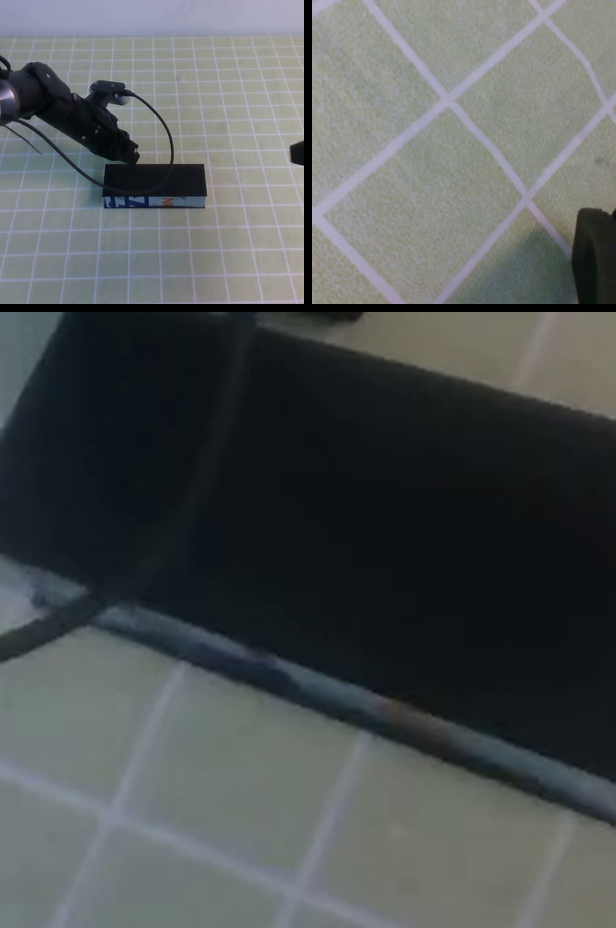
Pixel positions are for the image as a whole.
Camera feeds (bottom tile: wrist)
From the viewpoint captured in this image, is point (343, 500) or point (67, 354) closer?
point (343, 500)

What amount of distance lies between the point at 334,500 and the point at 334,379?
0.096ft

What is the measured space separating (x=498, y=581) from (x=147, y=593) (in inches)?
3.09

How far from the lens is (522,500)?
1.161ft

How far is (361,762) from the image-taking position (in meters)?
0.385

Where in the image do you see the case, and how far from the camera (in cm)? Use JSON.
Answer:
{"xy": [421, 551], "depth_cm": 35.8}

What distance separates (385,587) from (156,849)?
83 millimetres

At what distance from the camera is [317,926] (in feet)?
1.223

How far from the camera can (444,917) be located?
1.199ft

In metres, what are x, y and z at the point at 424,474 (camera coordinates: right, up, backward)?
(0.023, 0.029, -0.366)

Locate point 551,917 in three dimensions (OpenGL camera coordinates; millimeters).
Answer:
(49, -60, -358)

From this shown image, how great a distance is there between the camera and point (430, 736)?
1.179 feet

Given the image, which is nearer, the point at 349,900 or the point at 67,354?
the point at 349,900

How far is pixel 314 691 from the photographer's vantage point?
0.373 m

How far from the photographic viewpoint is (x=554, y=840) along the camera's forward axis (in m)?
0.364

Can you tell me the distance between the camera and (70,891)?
40.0 centimetres

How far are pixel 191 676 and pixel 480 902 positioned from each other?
3.51 inches

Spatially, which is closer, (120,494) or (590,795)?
(590,795)
